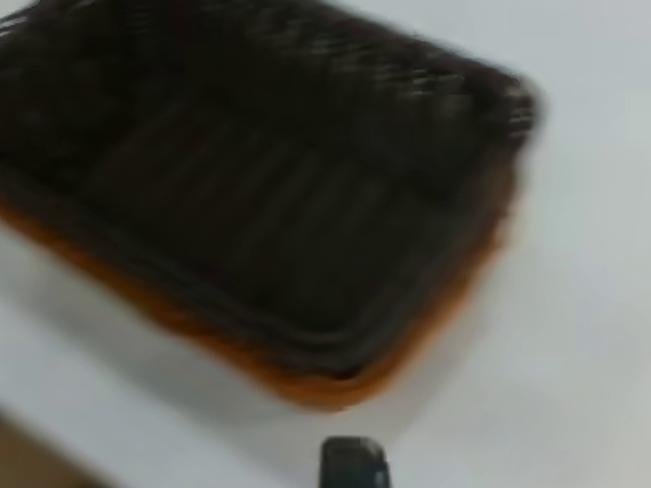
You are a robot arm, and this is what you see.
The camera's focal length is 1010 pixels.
1. For this image, determine the depth of the stacked baskets seen at (238,206).
64.6 centimeters
2. How far is the stacked baskets seen at (238,206) from pixel (176,420)?
14.6 centimeters
3. Tell me whether pixel (288,151) is closer to the camera than pixel (160,287). (Y/N)
N
4. Can you tell how far pixel (326,78) is from the camera?
62.7 centimeters
5. Let me check the distance from pixel (640,412) to pixel (288,151).
26.7 centimeters
6. is the camera less than 72 centimeters away from pixel (626,482)
(Y/N)
Y
